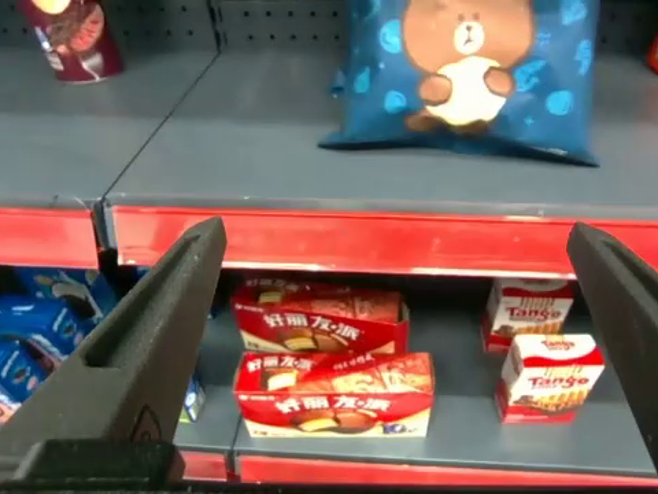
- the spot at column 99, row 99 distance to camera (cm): 44.2
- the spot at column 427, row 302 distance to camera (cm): 79.0
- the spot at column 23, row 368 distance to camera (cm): 64.1
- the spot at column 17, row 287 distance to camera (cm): 72.5
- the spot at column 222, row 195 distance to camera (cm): 31.8
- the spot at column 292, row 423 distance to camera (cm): 64.1
